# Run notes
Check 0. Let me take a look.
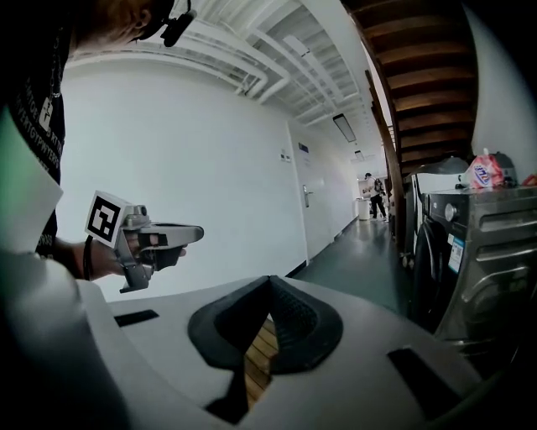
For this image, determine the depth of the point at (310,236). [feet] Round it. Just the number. 6
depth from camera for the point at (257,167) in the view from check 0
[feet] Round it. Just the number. 4
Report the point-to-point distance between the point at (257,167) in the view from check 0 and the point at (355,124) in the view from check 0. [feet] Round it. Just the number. 9
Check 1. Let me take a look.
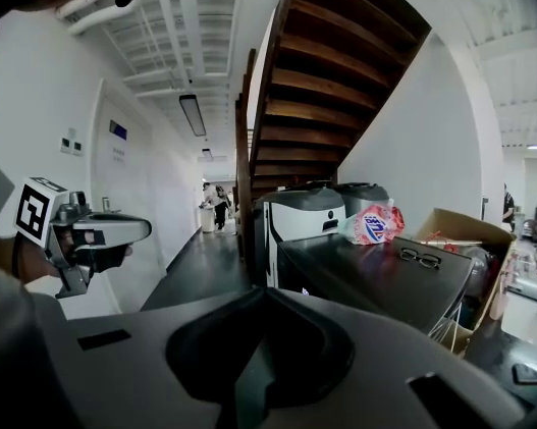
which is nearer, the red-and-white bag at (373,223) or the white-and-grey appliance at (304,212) red-and-white bag
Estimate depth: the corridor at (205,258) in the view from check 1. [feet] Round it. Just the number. 8
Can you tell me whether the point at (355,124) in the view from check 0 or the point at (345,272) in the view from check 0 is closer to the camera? point at (345,272) in the view from check 0
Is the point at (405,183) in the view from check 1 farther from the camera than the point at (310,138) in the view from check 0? no
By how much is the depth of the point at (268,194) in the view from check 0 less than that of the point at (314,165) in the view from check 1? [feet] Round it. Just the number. 3
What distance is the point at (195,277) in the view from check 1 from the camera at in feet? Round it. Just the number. 6
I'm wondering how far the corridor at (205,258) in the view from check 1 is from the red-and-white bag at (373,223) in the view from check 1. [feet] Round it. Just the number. 9
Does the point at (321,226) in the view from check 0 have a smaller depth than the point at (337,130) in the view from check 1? no
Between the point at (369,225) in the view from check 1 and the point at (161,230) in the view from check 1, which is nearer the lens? point at (369,225) in the view from check 1
